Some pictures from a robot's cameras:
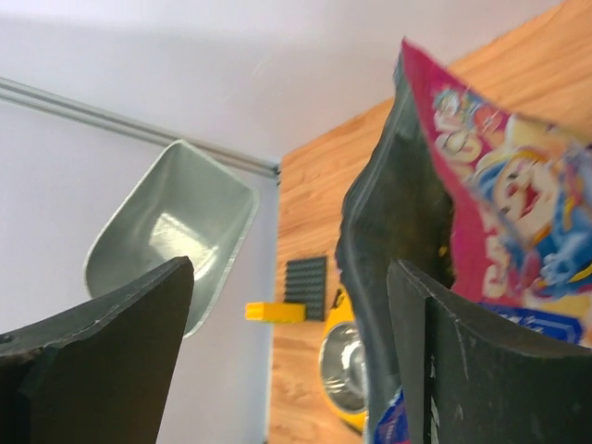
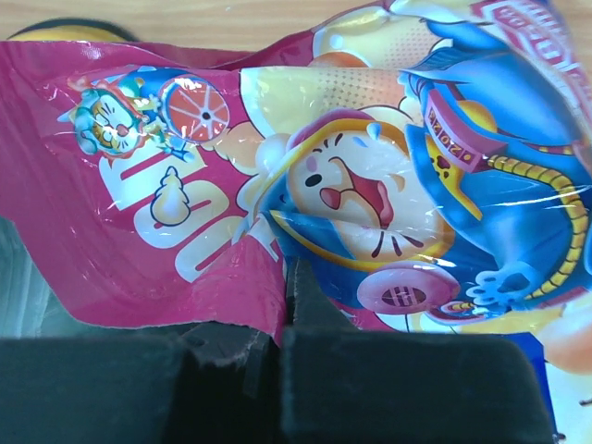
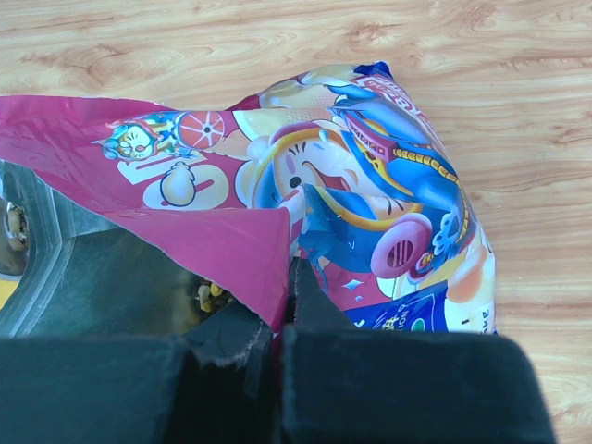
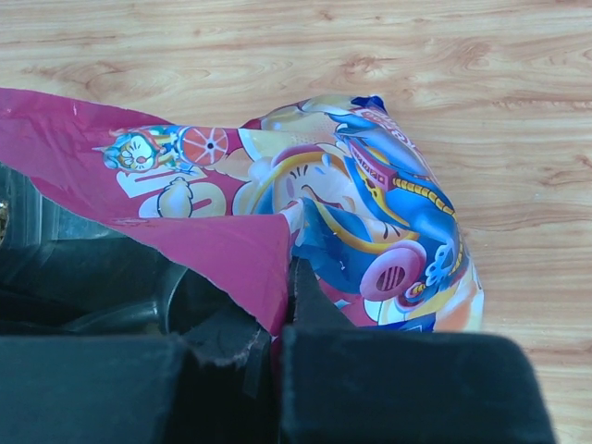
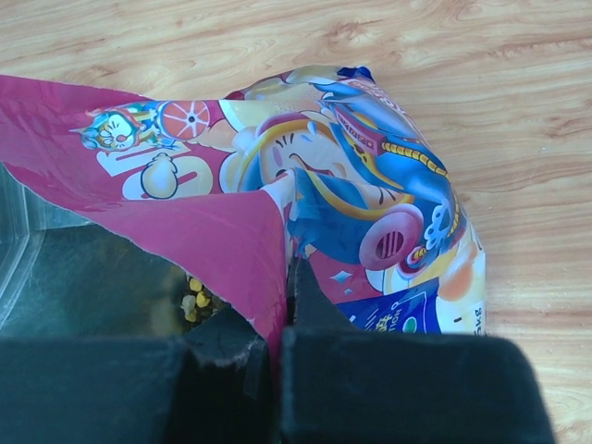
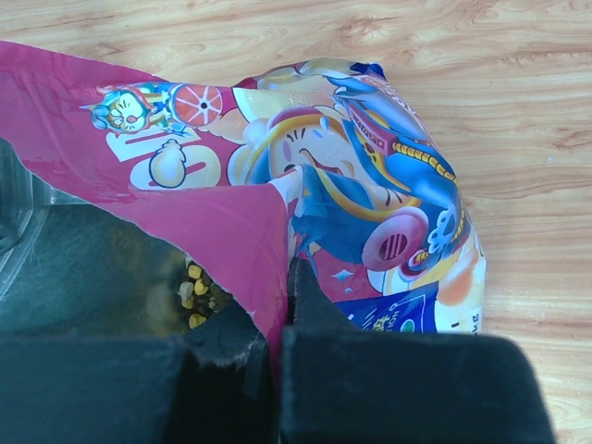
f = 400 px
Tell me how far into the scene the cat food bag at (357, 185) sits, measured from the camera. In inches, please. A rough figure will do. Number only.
7
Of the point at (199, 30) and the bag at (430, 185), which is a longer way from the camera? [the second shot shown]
point at (199, 30)
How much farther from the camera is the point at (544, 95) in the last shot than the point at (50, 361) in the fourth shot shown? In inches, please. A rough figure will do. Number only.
13
